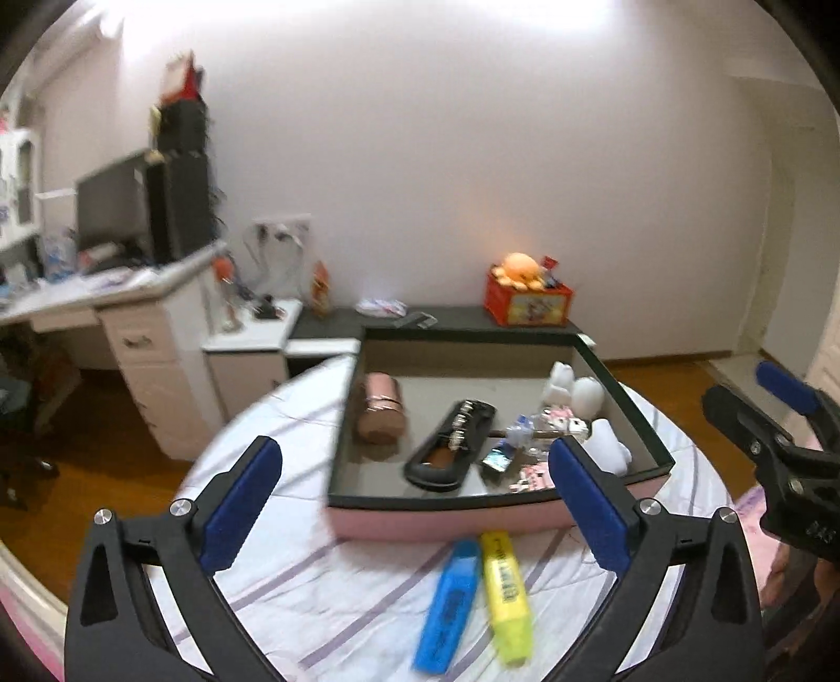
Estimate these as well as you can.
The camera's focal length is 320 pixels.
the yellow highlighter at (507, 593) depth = 154 mm
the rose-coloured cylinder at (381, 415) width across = 36 mm
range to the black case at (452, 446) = 223 mm
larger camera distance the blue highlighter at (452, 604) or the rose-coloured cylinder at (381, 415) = the rose-coloured cylinder
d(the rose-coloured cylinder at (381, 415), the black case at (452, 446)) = 73 mm
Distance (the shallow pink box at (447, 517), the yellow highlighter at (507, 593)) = 69 mm
